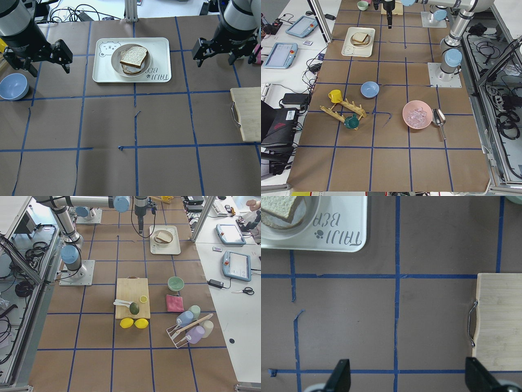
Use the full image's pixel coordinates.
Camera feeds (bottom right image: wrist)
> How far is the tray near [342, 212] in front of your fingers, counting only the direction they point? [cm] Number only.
28.6
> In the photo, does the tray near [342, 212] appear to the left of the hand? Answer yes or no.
yes
